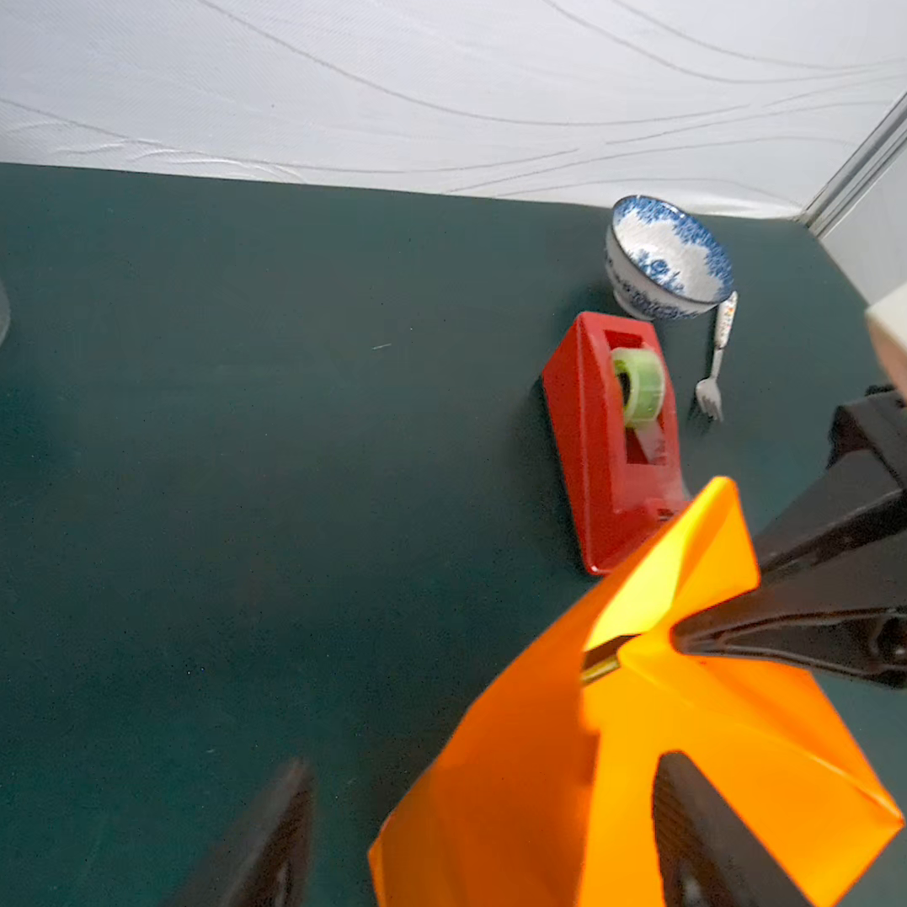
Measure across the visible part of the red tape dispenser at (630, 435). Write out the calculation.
Actual span ≈ 7.8 cm
Opposite edges: (557, 452), (678, 424)
Apparent span = √((678 − 557)² + (452 − 424)²) = 124 px
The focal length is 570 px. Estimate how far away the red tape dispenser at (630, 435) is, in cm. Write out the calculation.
Depth = focal length × actual span / apparent span = 570 × 7.8 / 124 = 35.9 cm
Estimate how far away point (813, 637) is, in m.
0.183
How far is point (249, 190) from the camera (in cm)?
42.2
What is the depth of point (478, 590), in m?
0.327
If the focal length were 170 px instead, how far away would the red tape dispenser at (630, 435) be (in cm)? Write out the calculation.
Depth = focal length × actual span / apparent span = 170 × 7.8 / 124 = 10.7 cm
